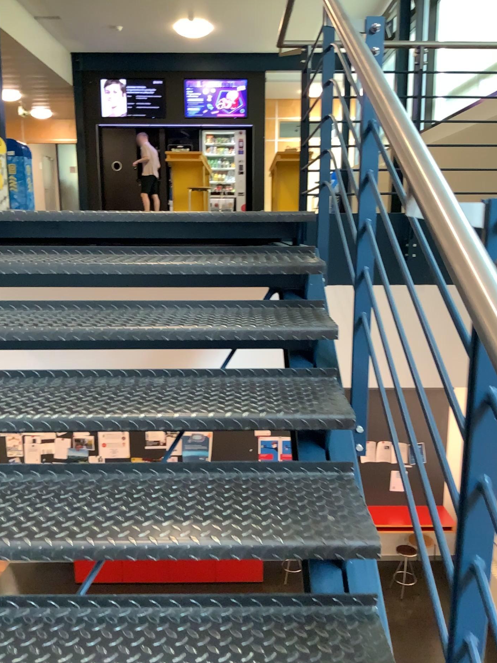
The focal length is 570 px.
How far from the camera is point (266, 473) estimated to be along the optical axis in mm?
1478

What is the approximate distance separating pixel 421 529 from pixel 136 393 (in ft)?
2.69

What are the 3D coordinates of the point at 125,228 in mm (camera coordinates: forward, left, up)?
(2299, 498, 416)

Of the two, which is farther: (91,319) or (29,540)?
(91,319)

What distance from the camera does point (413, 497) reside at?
1.19 metres

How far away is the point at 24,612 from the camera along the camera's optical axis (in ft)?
3.95

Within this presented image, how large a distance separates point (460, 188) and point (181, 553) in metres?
2.95

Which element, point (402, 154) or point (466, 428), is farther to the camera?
point (466, 428)

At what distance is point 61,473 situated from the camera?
1.47 meters

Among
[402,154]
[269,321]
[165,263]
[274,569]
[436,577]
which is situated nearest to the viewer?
[402,154]

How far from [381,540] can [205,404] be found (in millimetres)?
554

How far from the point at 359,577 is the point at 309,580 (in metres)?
0.11

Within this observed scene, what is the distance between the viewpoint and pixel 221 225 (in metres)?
2.31

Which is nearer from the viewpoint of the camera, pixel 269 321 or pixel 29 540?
pixel 29 540

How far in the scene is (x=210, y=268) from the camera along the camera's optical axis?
82.9 inches

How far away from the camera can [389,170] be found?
1.55 metres

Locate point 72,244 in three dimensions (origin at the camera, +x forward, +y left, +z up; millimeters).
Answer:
(2250, 698, 344)

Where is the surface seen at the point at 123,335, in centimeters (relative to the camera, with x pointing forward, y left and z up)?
(176, 39, -1)

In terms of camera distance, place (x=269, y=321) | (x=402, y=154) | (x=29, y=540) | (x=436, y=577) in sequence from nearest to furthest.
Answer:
(x=402, y=154)
(x=436, y=577)
(x=29, y=540)
(x=269, y=321)

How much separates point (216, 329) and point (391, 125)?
100 cm

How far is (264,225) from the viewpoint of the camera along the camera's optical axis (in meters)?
2.32

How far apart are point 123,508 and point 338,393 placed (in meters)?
0.67

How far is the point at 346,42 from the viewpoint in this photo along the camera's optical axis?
122 centimetres
